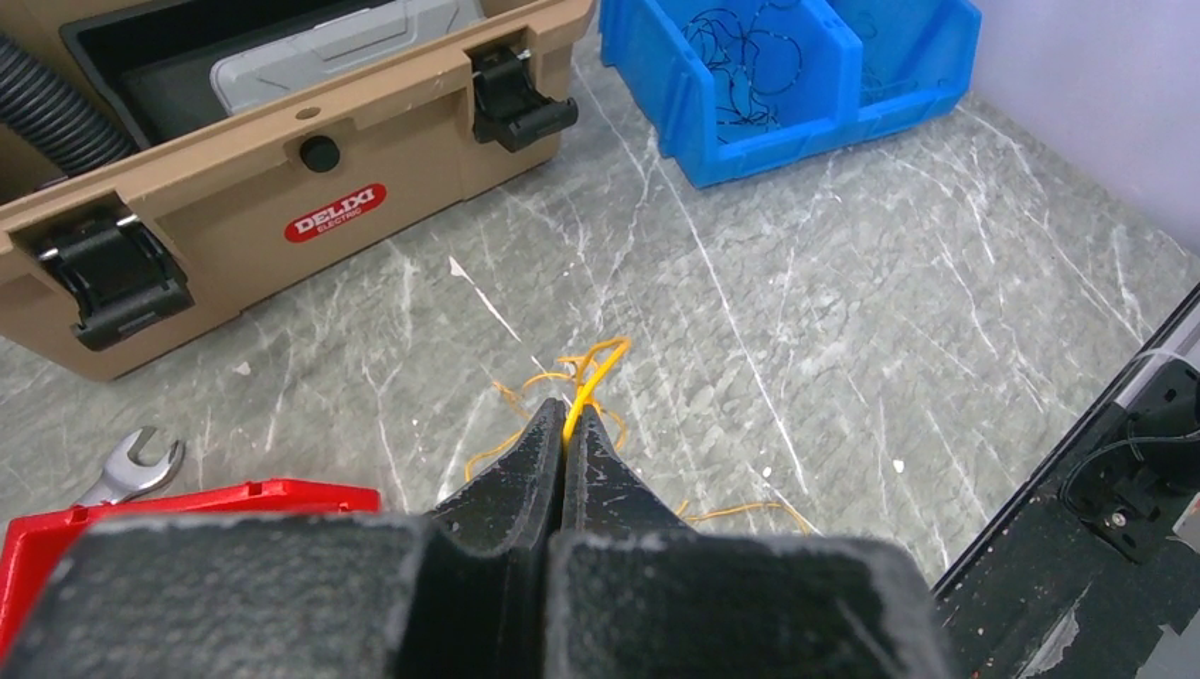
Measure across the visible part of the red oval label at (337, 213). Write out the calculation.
Actual span ≈ 7.8 cm
Opposite edges: (286, 238), (385, 190)
Span in the image = √((385 - 286)² + (238 - 190)²) = 110 px
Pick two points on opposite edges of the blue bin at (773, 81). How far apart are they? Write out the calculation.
Actual span ≈ 32.7 cm
Opposite edges: (633, 93), (964, 93)
Span in the image = 964 - 633 = 331 px
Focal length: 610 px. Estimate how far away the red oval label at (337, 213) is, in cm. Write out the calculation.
Depth = focal length × actual span / span in the image = 610 × 7.8 / 110 = 43.3 cm
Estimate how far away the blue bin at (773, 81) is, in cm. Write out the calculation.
Depth = focal length × actual span / span in the image = 610 × 32.7 / 331 = 60.3 cm
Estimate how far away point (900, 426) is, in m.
0.485
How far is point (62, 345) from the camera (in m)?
0.381
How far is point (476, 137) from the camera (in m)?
0.444
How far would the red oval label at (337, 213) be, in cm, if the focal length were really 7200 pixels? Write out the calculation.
Depth = focal length × actual span / span in the image = 7200 × 7.8 / 110 = 510.5 cm
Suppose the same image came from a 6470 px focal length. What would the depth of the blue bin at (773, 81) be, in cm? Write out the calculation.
Depth = focal length × actual span / span in the image = 6470 × 32.7 / 331 = 639.2 cm
